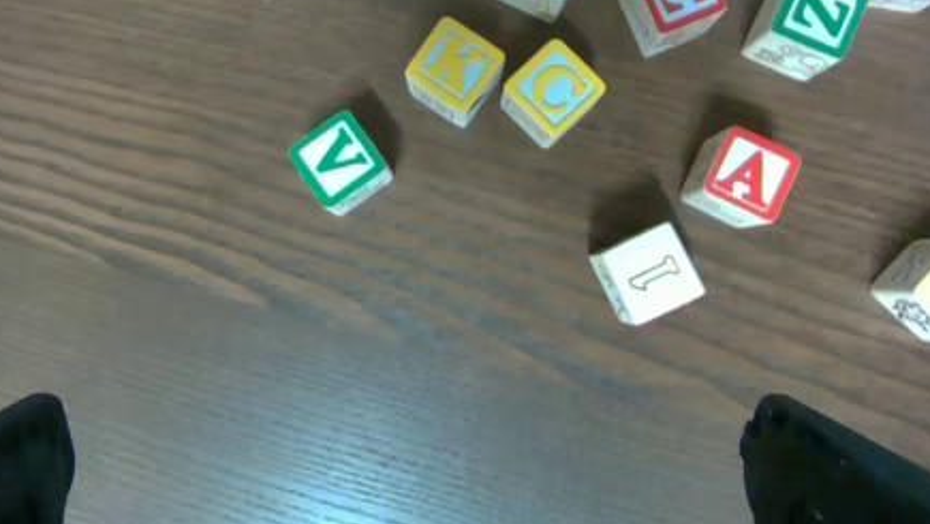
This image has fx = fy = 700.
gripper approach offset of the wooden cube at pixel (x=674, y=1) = 208 mm.
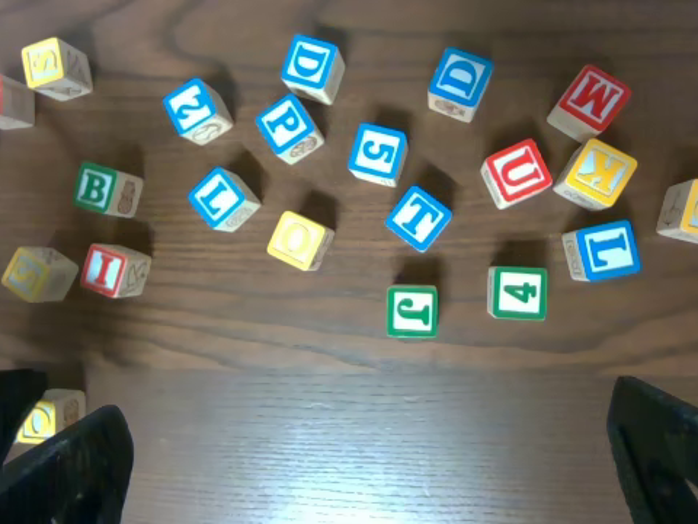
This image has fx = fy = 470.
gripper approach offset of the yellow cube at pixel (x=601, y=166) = 197 mm.
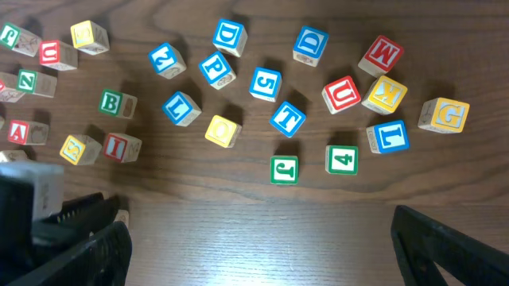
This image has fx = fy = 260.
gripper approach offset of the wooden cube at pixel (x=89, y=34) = 280 mm.
